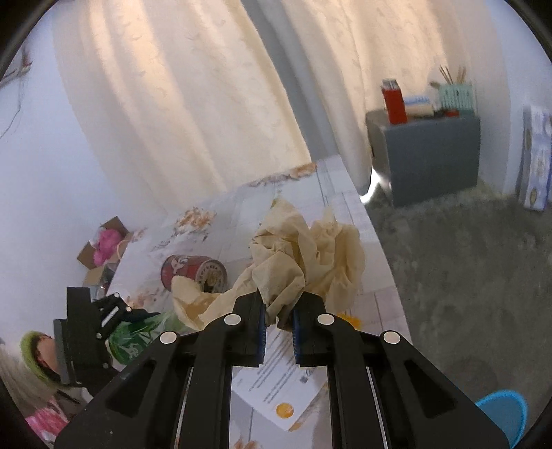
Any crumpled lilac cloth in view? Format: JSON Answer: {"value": false}
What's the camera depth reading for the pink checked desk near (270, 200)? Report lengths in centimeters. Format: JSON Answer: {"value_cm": null}
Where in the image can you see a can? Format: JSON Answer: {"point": [194, 273]}
